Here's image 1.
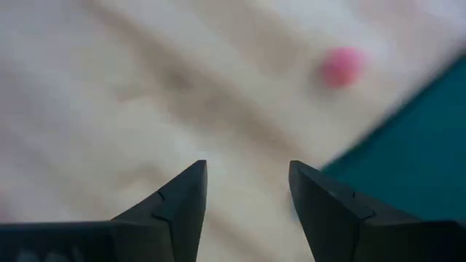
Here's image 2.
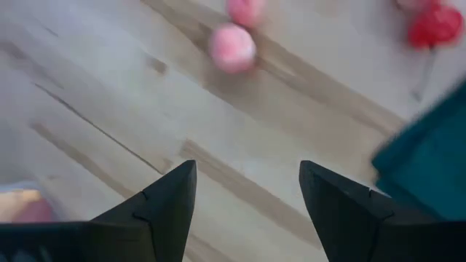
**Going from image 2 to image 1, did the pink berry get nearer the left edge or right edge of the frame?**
right edge

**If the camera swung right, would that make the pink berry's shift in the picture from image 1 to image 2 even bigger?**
yes

